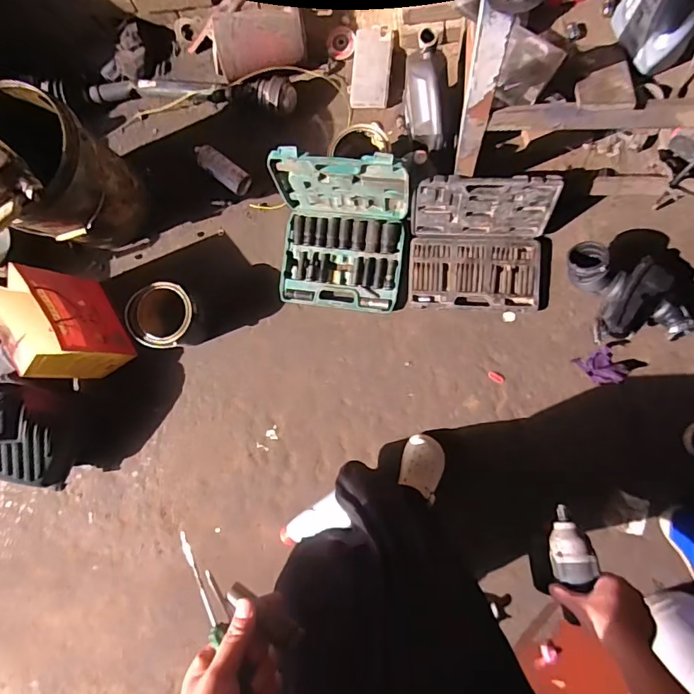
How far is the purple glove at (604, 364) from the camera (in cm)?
116.0
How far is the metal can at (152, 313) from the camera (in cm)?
123.7
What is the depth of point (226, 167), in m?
1.285
